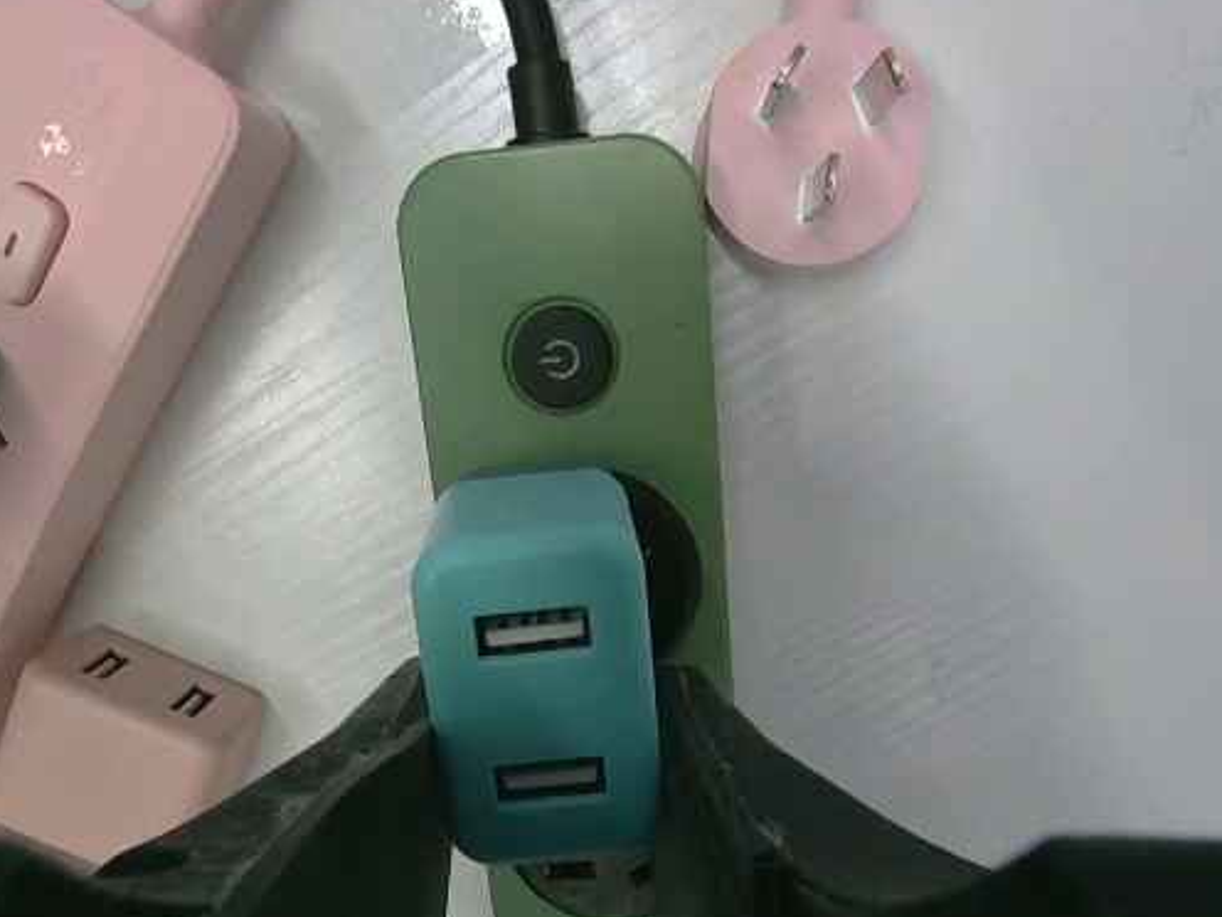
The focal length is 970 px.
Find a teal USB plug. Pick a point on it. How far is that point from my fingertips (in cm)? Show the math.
Where the fingertips would meet: pixel (553, 673), depth ≈ 14.9 cm
Teal USB plug: pixel (530, 578), depth ≈ 11.2 cm
Ahead = object depth - fingertip depth = 11.2 - 14.9 = -3.7 cm
Right of the fingertips ≈ -0.2 cm
Down from the fingertips ≈ -1.6 cm
Distance = √(ahead² + right² + down²) = √((-3.7)² + (-0.2)² + (-1.6)²) = 4.0 cm
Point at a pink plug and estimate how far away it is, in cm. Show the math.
Location: (814, 122)
Edge pixels: (703, 119), (927, 119)
Size in pixels = 927 - 703 = 224 px
True size ≈ 3.3 cm
Depth = focal length · true size / size in pixels = 970 · 3.3 / 224 = 14.3 cm
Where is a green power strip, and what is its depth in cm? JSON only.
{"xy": [553, 257], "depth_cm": 14.2}
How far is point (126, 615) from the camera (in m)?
0.194
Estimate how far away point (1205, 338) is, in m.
0.165
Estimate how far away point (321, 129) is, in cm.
16.6
